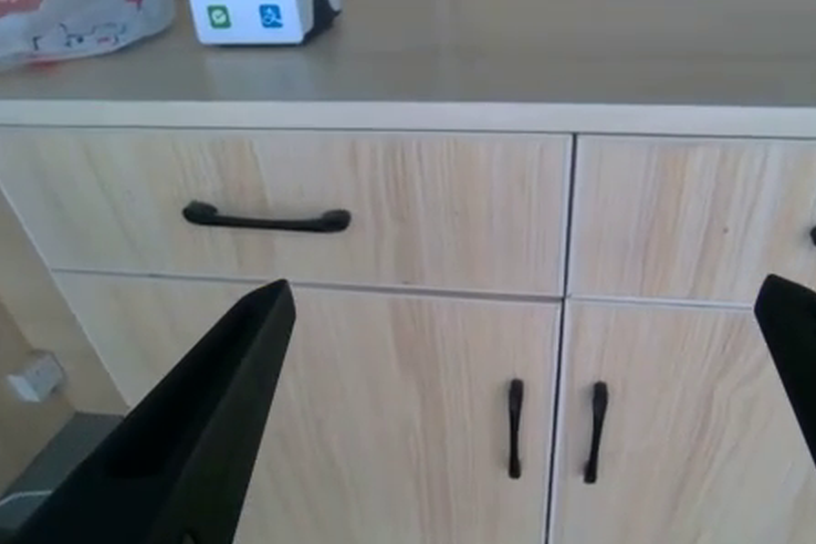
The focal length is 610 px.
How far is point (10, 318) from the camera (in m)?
1.309
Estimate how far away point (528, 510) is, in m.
0.677
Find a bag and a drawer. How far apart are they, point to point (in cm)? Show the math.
Bag: pixel (48, 26), depth ≈ 47.4 cm
Drawer: pixel (455, 199), depth ≈ 43.2 cm
Gap across the image ≈ 35.2 cm
Depth gap = 47.4 − 43.2 = 4.2 cm
Straight-line distance = √(gap across the image² + depth gap²) = √(35.2² + 4.2²) = 35.4 cm
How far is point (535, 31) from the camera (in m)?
0.509
